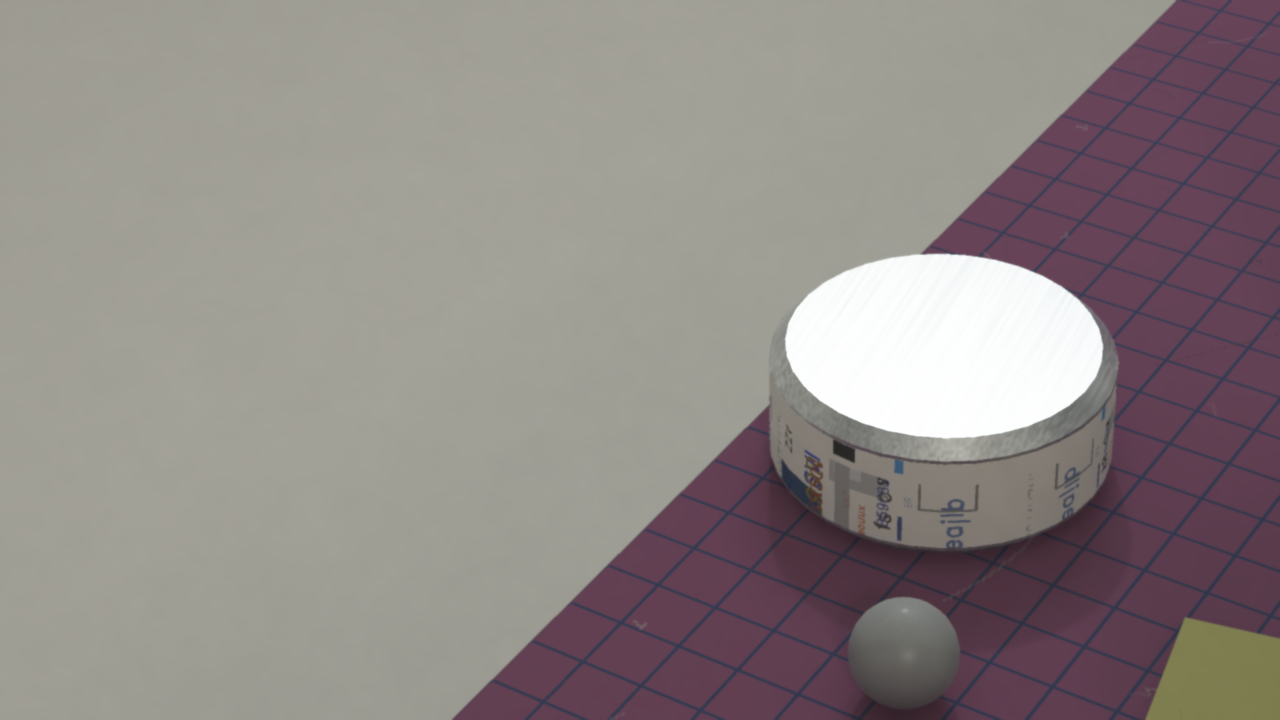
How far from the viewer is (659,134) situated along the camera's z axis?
2.137 meters

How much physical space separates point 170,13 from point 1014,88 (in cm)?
63.8

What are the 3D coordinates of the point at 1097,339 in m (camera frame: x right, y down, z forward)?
(0.111, -0.005, 0.742)

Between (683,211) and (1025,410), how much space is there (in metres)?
1.343

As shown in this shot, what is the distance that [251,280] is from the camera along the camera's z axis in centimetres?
200.4

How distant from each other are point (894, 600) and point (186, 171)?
4.899ft

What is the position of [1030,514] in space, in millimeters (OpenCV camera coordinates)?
(93, 37, 725)

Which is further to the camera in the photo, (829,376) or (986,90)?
(986,90)

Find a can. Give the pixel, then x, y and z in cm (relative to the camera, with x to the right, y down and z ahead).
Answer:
[942,403], at (7.2, 1.0, 72.3)

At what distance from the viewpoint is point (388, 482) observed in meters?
1.824

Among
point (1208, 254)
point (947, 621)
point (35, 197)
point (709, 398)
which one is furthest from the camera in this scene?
point (35, 197)

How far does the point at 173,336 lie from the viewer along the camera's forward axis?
6.412ft

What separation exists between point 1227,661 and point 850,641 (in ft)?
0.288

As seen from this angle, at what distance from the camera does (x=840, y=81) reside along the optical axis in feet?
7.182

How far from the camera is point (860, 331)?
0.747 meters

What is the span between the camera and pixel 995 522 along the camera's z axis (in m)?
0.723

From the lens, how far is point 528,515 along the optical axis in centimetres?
179.4
